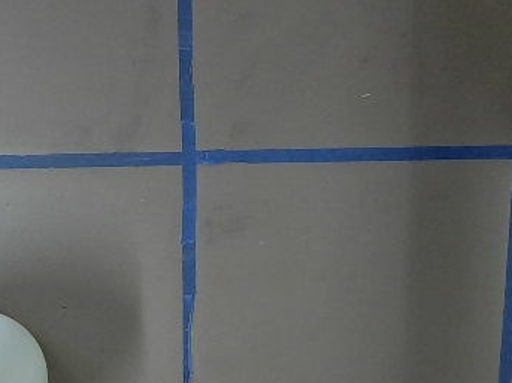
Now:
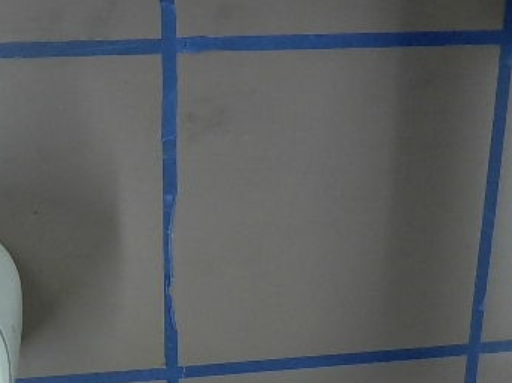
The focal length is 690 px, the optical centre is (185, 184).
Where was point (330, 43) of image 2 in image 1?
[342, 157]
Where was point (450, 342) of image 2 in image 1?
out of view
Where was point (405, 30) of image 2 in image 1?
[415, 145]
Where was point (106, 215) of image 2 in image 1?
[129, 312]
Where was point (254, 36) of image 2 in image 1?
[269, 150]
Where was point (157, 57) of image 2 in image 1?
[178, 168]
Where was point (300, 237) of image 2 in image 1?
[316, 340]
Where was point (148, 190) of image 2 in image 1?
[169, 289]
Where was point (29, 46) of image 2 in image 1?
[63, 158]
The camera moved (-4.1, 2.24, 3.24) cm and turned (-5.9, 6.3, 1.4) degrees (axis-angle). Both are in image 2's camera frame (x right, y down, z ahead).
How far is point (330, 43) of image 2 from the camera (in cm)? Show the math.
Same point in image 1: (342, 157)
Lens distortion: small
Corrected for the turn = (342, 157) rotated by (5.9, -6.3, -1.4) degrees = (263, 84)
Parallax in x = 263 − 330 = -67 px
Pixels from centre = 263 − 185 = 78 px
Depth = (focal length × move right − pixels from centre × move ahead) ÷ parallax = (690 × (-4.1) − 78 × 3.24) ÷ (-67) = (-2829 − 252.72) ÷ (-67) = -3081.72 ÷ (-67) = 46.0 cm
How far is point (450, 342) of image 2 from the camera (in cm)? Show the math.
Same point in image 1: out of view, so can't triangulate
Depth ≈ 53.5 cm
